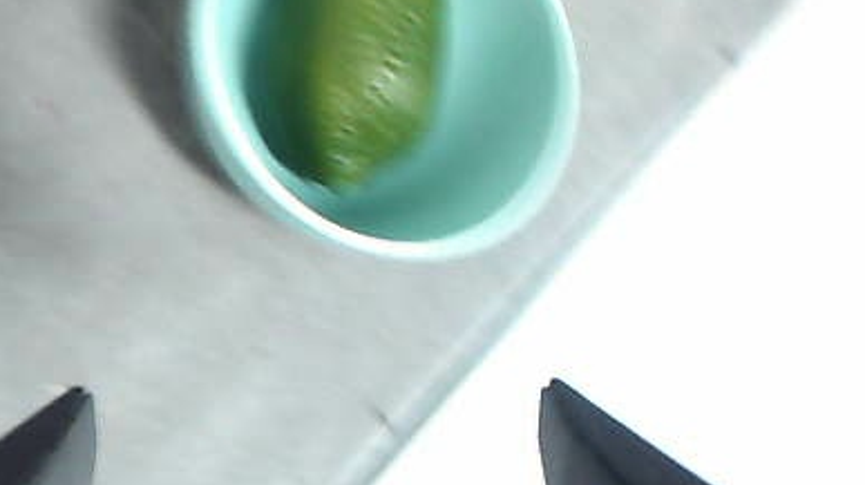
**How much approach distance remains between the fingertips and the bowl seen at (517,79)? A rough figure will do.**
21 cm

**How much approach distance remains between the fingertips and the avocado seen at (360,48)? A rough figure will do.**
18 cm

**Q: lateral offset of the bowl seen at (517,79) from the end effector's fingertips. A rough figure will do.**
6 cm to the right

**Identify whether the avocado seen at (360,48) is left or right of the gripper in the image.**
right

